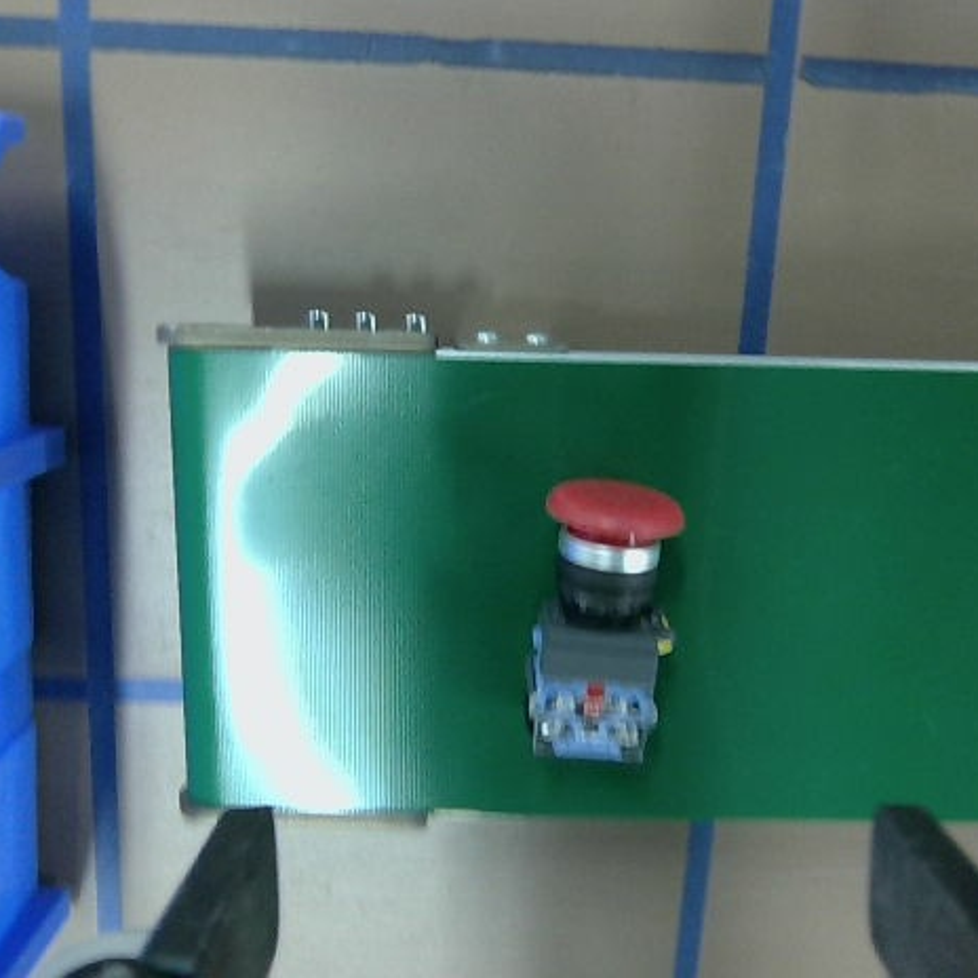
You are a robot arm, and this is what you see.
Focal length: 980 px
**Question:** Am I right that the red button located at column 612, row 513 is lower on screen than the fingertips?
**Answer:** No.

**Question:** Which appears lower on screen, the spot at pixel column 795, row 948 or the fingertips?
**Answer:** The spot at pixel column 795, row 948.

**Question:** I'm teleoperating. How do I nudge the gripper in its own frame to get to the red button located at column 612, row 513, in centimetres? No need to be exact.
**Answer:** 2 centimetres to the right, 3 centimetres up and 13 centimetres forward.

